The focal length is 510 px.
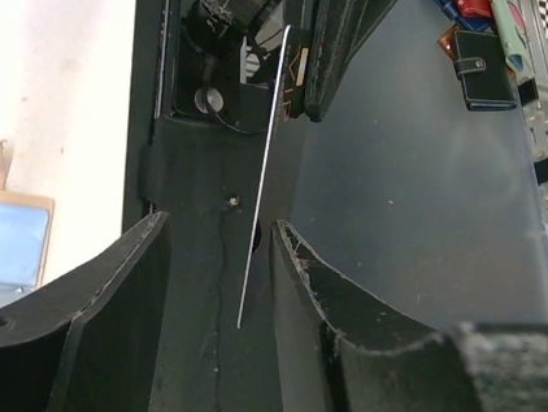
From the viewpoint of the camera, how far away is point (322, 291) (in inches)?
3.68

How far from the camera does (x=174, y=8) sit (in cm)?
52.5

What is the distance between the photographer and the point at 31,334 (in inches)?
2.59

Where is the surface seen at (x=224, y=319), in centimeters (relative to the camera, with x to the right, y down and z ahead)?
(-4.6, 10.1, 46.5)

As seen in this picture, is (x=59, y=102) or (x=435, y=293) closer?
(x=59, y=102)

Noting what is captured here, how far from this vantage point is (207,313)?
459mm

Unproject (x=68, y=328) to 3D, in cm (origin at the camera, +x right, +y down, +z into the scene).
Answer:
(-2.9, 1.7, 7.1)

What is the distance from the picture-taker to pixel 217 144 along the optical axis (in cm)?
50.6

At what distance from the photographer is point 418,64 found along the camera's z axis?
2.179 feet

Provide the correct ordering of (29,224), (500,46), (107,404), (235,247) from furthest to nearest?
(500,46), (235,247), (29,224), (107,404)

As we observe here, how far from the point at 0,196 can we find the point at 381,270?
0.375m

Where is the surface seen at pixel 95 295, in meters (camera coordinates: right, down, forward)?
(-0.031, 0.015, 0.087)

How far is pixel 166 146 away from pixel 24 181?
13.3cm

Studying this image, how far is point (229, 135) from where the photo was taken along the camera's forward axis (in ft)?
1.688

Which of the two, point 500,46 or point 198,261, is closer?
point 198,261

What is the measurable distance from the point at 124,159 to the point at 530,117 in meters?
0.569

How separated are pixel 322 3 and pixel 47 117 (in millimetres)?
362

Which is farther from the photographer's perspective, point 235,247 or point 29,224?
point 235,247

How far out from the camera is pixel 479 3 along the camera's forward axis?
697 mm

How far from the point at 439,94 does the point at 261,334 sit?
15.43 inches

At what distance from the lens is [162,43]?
0.510 m

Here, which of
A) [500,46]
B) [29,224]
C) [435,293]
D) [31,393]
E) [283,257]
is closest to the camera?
[31,393]

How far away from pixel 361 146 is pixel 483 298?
0.221 metres
